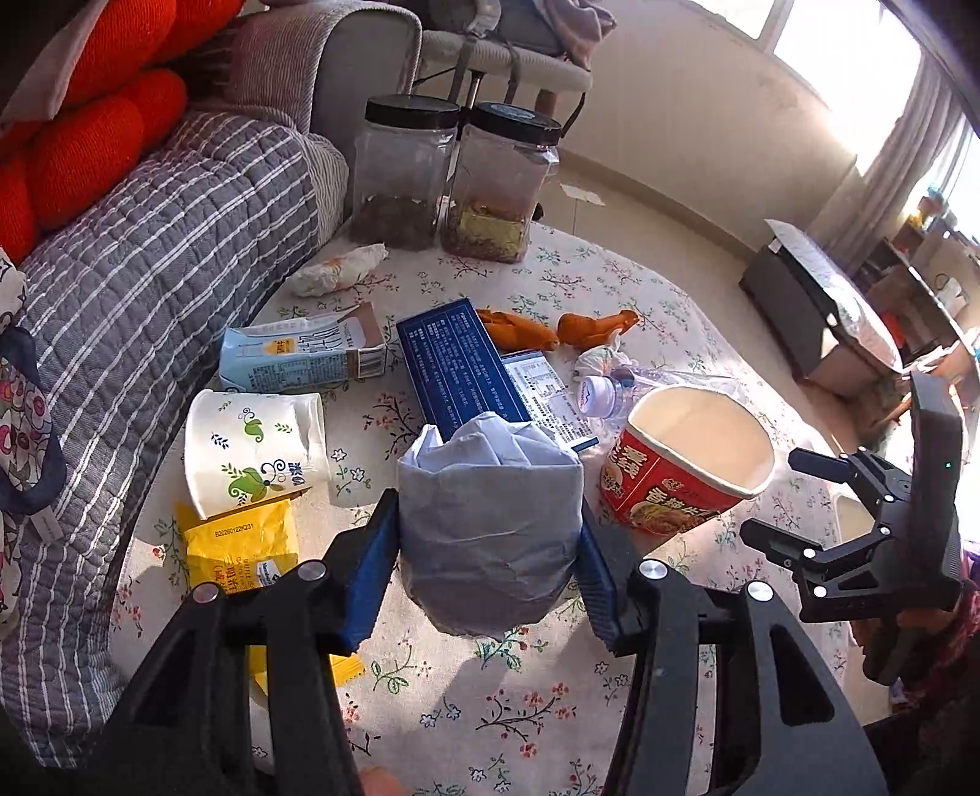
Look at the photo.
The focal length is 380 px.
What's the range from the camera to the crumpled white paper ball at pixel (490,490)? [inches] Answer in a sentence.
In camera coordinates, the crumpled white paper ball at pixel (490,490) has a depth of 3.7 inches.

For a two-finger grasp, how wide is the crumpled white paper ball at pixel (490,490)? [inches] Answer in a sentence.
Side to side, the width of the crumpled white paper ball at pixel (490,490) is about 2.0 inches.

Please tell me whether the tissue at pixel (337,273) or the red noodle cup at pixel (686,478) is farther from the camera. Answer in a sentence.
From the camera's viewpoint, the farther of the tissue at pixel (337,273) and the red noodle cup at pixel (686,478) is the tissue.

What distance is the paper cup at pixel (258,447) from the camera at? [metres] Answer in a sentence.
In this image, the depth of the paper cup at pixel (258,447) is roughly 0.172 metres.

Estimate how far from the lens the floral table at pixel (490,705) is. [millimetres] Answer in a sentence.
From the lens, the floral table at pixel (490,705) is about 166 millimetres away.

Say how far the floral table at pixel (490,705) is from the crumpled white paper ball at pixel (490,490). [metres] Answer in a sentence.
Measured in 3D, the distance from the floral table at pixel (490,705) to the crumpled white paper ball at pixel (490,490) is 0.166 metres.

